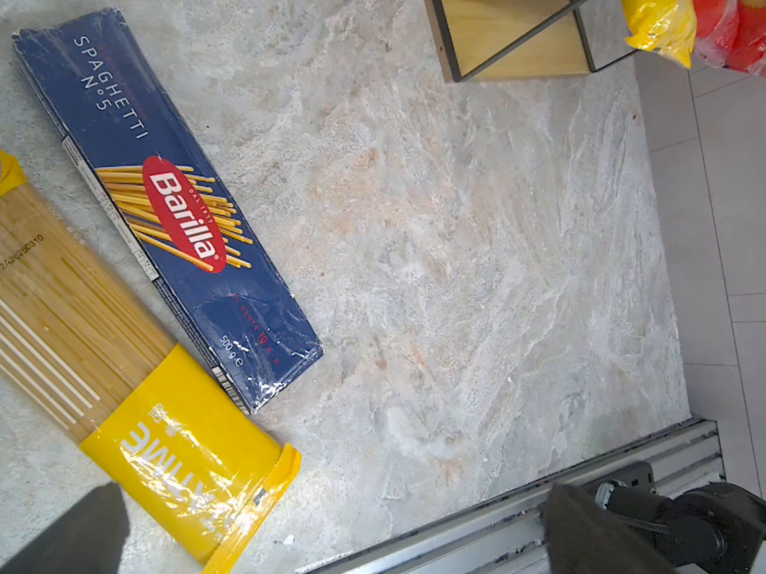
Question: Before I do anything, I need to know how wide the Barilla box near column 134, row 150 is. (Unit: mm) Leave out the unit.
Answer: 74

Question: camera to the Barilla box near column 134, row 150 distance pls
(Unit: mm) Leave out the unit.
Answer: 296

